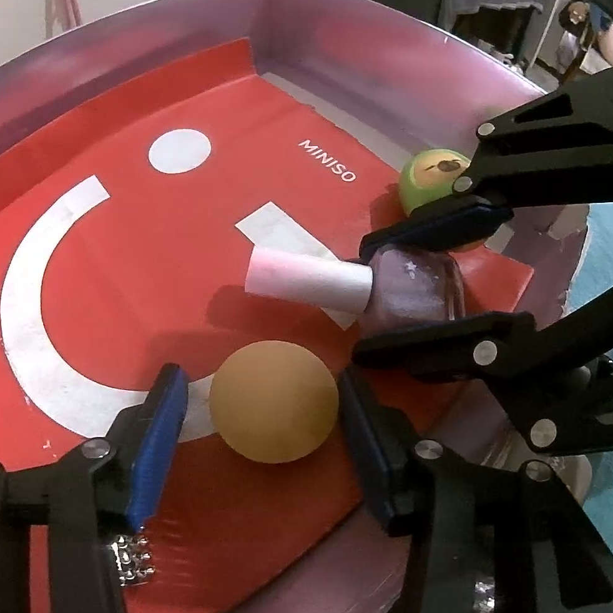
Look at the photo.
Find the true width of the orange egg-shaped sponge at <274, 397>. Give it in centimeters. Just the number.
3.6
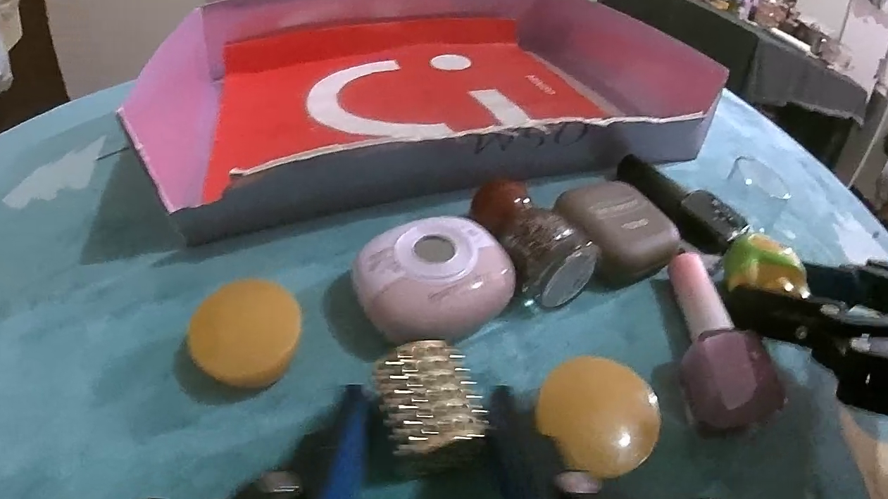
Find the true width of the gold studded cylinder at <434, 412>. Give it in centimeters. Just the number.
2.5
